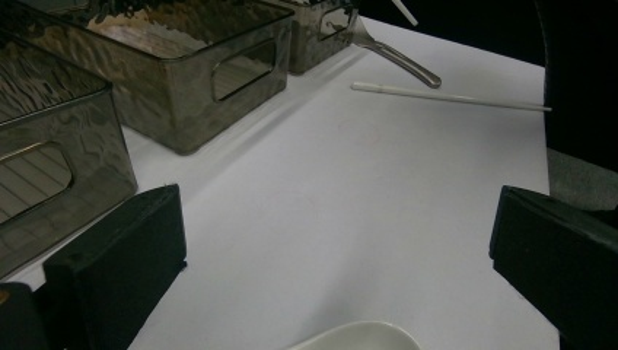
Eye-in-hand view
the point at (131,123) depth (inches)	9.9
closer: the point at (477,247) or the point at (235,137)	point at (477,247)
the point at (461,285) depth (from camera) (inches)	7.5
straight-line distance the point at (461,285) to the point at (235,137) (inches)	7.9
